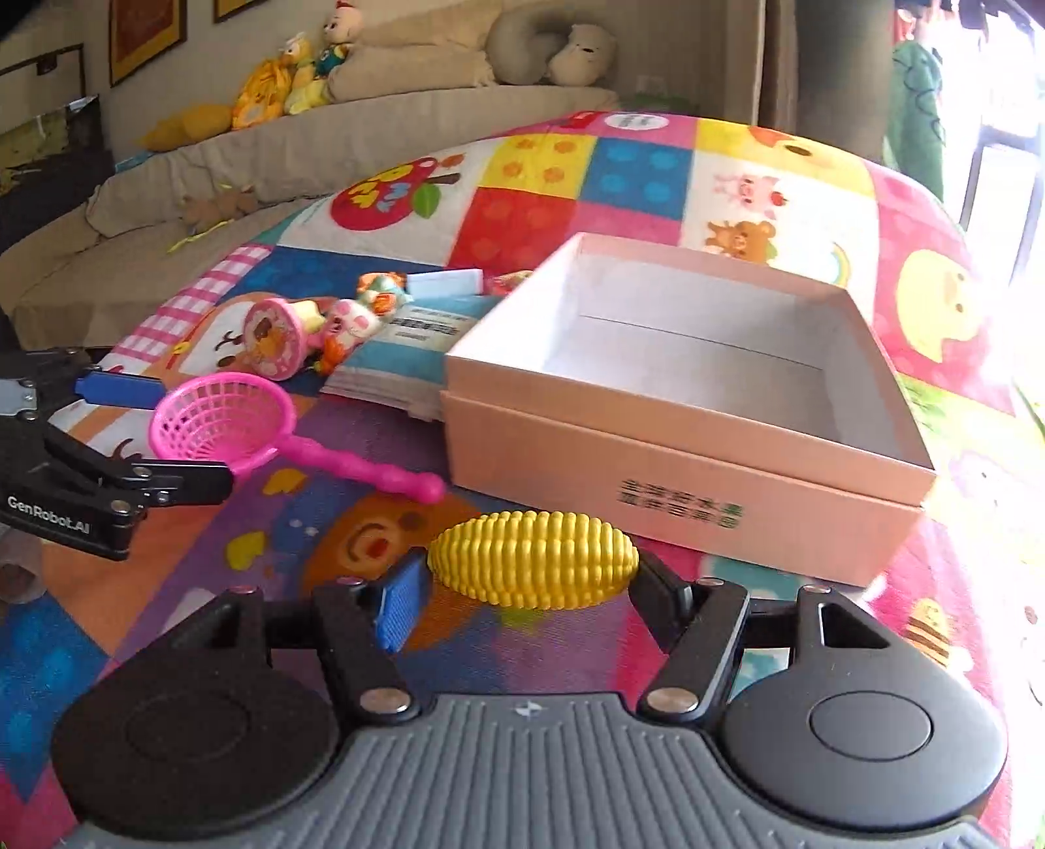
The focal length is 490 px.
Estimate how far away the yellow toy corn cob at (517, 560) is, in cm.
12.4
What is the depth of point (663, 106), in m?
0.80
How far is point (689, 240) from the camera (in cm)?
39.1
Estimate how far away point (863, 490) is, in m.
0.15
